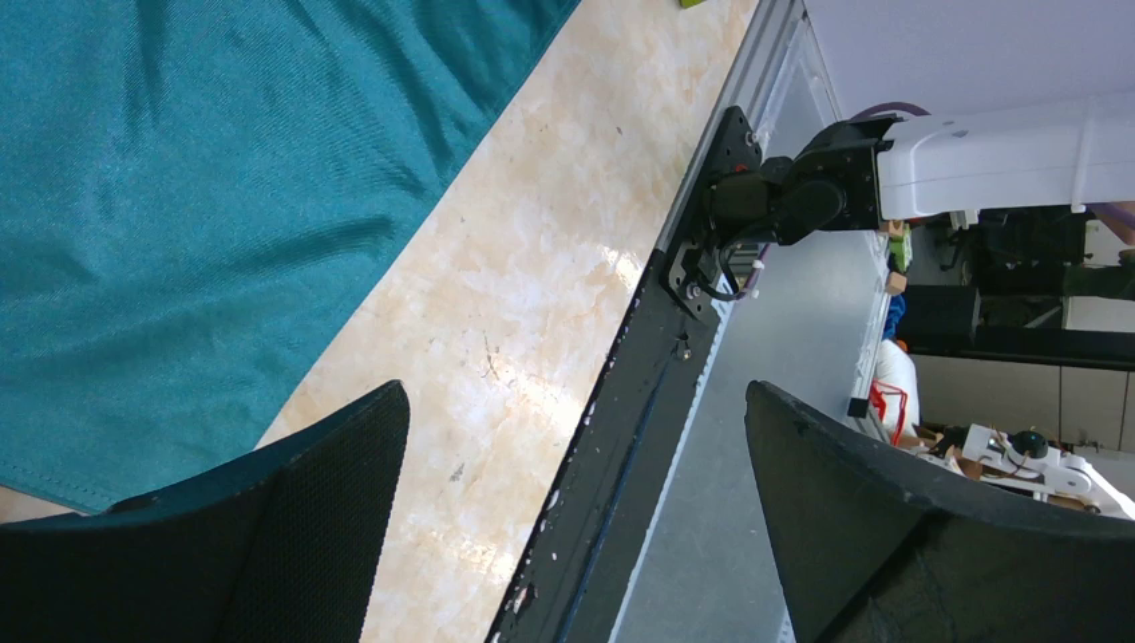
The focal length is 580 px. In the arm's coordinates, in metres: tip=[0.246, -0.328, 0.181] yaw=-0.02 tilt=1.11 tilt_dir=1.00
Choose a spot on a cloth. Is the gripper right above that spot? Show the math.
Cloth: pixel (242, 137)
Where the gripper would land: (312, 362)
Gap right in the picture ≈ -0.031 m
Gap up in the picture ≈ 0.095 m
Picture right, in the arm's axes = (cos(yaw), sin(yaw)) = (cos(-0.02), sin(-0.02)) = (1.000, -0.020)
Picture up, in the arm's axes = (-sin(yaw), cos(yaw)) = (0.020, 1.000)
Move = gap right * picture right + gap up * picture up = -0.031 * (1.000, -0.020) + 0.095 * (0.020, 1.000) = (-0.029, 0.096) m
Target = tip + move = (0.246, -0.328) + (-0.029, 0.096) = (0.217, -0.232) m
Distance to move = sqrt((-0.029)^2 + 0.096^2) = 0.100 m
Lined up (within 0.02 m)? 0.100 >= 0.02, so no
